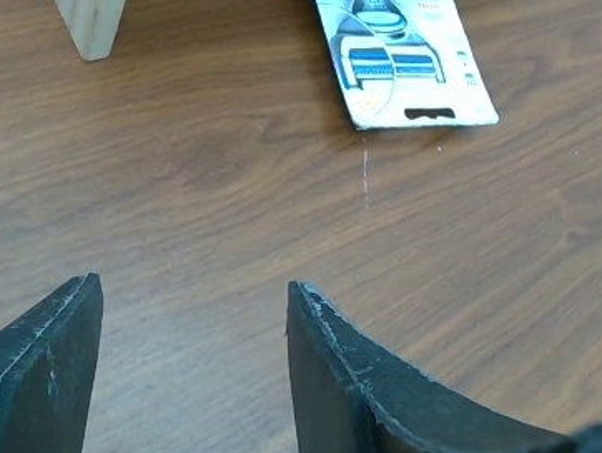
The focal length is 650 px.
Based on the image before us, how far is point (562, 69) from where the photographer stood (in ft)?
1.590

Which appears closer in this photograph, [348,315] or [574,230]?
[348,315]

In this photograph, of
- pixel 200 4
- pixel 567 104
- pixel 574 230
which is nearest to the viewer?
pixel 200 4

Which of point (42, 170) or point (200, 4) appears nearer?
point (42, 170)

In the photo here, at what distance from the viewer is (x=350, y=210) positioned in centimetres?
36.1

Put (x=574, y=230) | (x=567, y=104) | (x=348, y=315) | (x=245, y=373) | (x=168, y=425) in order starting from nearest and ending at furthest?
(x=168, y=425) → (x=245, y=373) → (x=348, y=315) → (x=574, y=230) → (x=567, y=104)

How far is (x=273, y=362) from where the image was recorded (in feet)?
1.022

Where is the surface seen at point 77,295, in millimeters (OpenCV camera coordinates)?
(-44, 14, 126)

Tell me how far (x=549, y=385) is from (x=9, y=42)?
1.120 ft

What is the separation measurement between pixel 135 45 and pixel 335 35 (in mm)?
116

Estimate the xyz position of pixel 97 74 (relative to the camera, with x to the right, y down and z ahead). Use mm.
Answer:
(-106, -79, 326)

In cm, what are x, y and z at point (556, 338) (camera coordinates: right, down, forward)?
(14.4, 6.3, 38.9)

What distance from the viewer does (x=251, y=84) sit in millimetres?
365

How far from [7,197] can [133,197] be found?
5.9cm

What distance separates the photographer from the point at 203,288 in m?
0.310

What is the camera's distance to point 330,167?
36.6 centimetres

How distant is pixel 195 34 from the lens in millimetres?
361

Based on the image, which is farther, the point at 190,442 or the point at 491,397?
the point at 491,397

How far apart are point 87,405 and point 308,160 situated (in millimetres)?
246

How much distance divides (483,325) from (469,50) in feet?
0.564

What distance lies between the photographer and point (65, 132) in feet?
1.008

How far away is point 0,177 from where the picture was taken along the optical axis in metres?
0.286

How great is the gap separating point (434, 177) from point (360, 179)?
0.171 feet
